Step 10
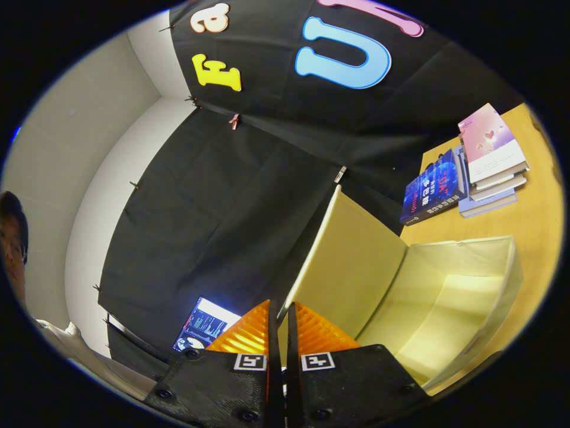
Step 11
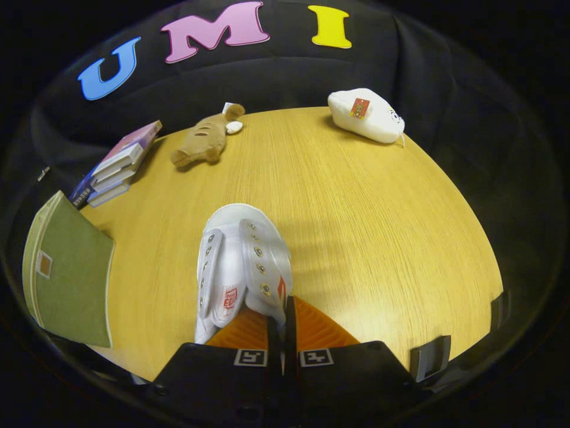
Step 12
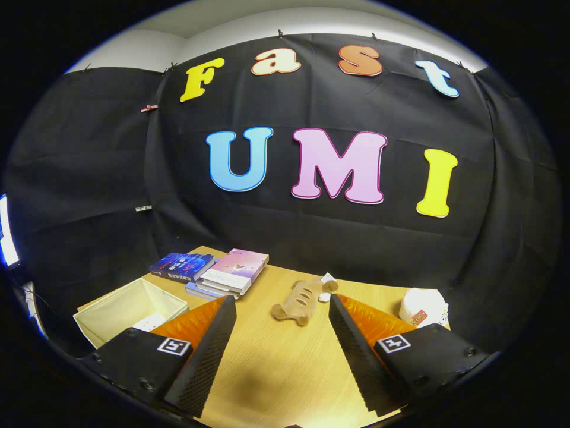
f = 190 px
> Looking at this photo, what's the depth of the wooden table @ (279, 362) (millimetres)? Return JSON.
{"value_mm": 320}
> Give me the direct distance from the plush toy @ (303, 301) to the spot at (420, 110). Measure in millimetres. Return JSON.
{"value_mm": 878}
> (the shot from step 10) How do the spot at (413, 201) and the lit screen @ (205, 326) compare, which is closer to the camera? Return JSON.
{"value": "spot at (413, 201)"}
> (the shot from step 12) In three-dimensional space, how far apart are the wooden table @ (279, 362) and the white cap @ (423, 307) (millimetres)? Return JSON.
{"value_mm": 386}
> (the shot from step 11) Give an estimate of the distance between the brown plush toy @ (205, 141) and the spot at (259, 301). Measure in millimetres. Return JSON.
{"value_mm": 383}
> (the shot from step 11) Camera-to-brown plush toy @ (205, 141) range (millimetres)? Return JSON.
{"value_mm": 365}
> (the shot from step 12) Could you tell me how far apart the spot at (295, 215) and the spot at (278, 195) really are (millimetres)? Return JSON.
{"value_mm": 117}
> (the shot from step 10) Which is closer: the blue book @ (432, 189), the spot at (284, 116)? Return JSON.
{"value": "blue book @ (432, 189)"}
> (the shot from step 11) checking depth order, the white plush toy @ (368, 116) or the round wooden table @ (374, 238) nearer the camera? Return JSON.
{"value": "round wooden table"}
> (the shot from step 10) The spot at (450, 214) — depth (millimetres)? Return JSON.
{"value_mm": 365}
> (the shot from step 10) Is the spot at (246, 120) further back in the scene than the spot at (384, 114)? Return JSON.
{"value": true}
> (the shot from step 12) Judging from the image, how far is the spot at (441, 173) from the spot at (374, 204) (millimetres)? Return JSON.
{"value_mm": 324}
